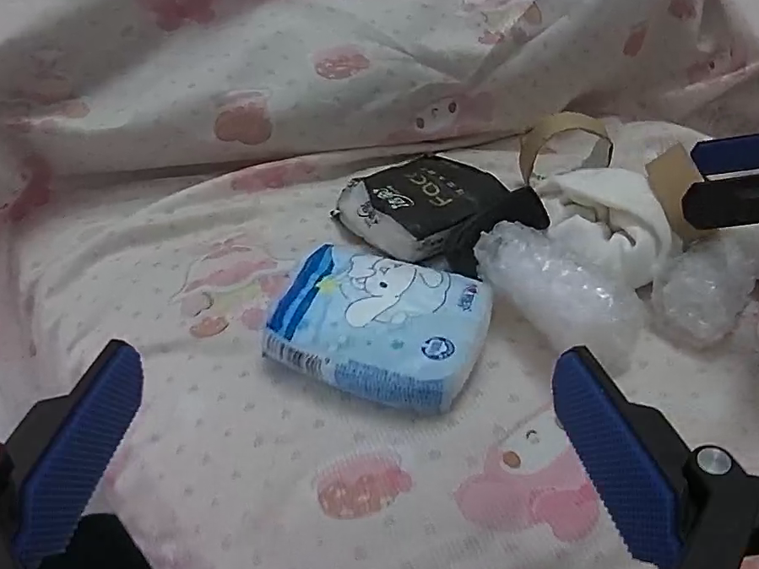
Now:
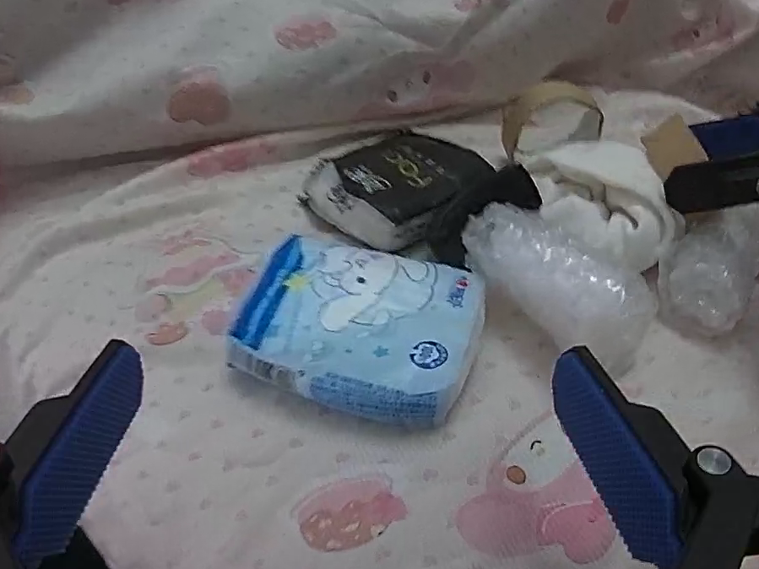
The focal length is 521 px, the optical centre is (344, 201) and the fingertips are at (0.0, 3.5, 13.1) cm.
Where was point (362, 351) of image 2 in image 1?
[381, 344]
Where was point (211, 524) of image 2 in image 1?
[239, 493]
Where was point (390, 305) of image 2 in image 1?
[407, 306]
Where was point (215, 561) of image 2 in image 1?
[239, 526]
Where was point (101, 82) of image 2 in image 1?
[153, 101]
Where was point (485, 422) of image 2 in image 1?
[485, 412]
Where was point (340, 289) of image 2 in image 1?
[364, 292]
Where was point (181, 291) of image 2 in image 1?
[222, 291]
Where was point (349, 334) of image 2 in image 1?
[370, 330]
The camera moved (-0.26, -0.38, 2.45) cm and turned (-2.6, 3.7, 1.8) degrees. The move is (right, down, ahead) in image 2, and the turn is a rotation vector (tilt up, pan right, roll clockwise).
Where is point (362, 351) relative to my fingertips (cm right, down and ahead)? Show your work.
Match in image 1: (381, 344)
Lens distortion: small
Without the rotation = (381, 344) rotated by (2.6, -3.7, -1.8) degrees = (351, 318)
Disparity in y = 318 - 351 = -33 px
Pixels from centre = 318 - 201 = 117 px
Depth = (focal length · move down - pixels from centre · move ahead) / disparity = (521 · (-0.38) - 117 · 2.45) / (-33) = (-197.98 - 286.65) / (-33) = -484.63 / (-33) = 14.7 cm
Right of the camera ≈ 0.5 cm
Down from the camera ≈ 4.4 cm
From the fingertips = (right, down, depth) - fingertips = (0.5, 4.4, 14.7) - (0.0, 3.5, 13.1) = (0.5, 0.9, 1.6) cm
Between the fingers? maybe
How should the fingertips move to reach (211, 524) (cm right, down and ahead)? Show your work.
Match in image 1: (239, 493)
Lens distortion: too large to triangulate
Depth ≈ 12.8 cm
Right of the camera ≈ -3.9 cm
Down from the camera ≈ 9.5 cm
From the fingertips = (right, down, depth) - fingertips = (-3.9, 9.5, 12.8) - (0.0, 3.5, 13.1) = (-3.9, 6.0, -0.3) cm
Between the fingers? no
